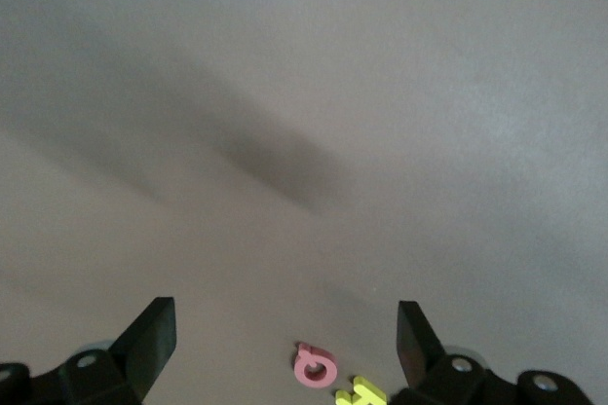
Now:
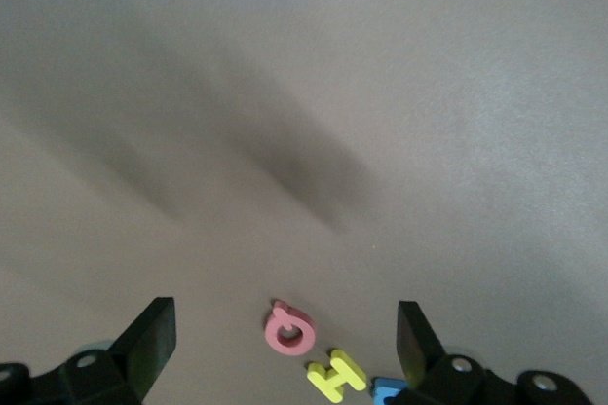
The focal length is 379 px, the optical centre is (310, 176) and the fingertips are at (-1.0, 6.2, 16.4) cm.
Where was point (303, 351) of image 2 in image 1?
[329, 383]
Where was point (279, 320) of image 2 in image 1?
[304, 360]
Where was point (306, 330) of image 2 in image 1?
[328, 364]
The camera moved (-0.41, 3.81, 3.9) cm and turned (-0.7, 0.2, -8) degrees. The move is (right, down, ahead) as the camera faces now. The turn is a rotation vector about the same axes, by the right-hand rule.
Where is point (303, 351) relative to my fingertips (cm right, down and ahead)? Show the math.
Match in image 1: (329, 383)
Lens distortion: small
Corrected for the turn = (329, 383) rotated by (0.7, -0.2, 8) degrees = (299, 378)
Parallax in y = 378 - 351 = 27 px
Pixels from centre = 378 - 176 = 202 px
Depth = (focal length × move down - pixels from centre × move ahead) / parallax = (379 × 3.81 - 202 × 3.9) / 27 = (1443.99 - 787.8) / 27 = 656.19 / 27 = 24.3 cm
Right of the camera ≈ -0.5 cm
Down from the camera ≈ 11.4 cm
From the fingertips = (right, down, depth) - fingertips = (-0.5, 11.4, 24.3) - (-1.0, 6.2, 16.4) = (0.5, 5.2, 7.9) cm
Between the fingers? no
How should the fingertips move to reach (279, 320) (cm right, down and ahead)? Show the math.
Match in image 1: (304, 360)
Lens distortion: small
Corrected for the turn = (304, 360) rotated by (0.7, -0.2, 8) degrees = (278, 352)
Parallax in y = 352 - 320 = 32 px
Pixels from centre = 352 - 176 = 176 px
Depth = (focal length × move down - pixels from centre × move ahead) / parallax = (379 × 3.81 - 176 × 3.9) / 32 = (1443.99 - 686.4) / 32 = 757.59 / 32 = 23.7 cm
Right of the camera ≈ -2.0 cm
Down from the camera ≈ 9.1 cm
From the fingertips = (right, down, depth) - fingertips = (-2.0, 9.1, 23.7) - (-1.0, 6.2, 16.4) = (-1.0, 2.9, 7.3) cm
Between the fingers? no
